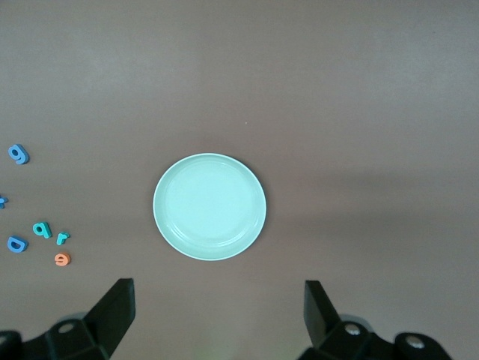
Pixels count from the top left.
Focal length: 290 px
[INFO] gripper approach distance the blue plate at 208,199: 36.5 centimetres
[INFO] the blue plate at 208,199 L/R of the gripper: left
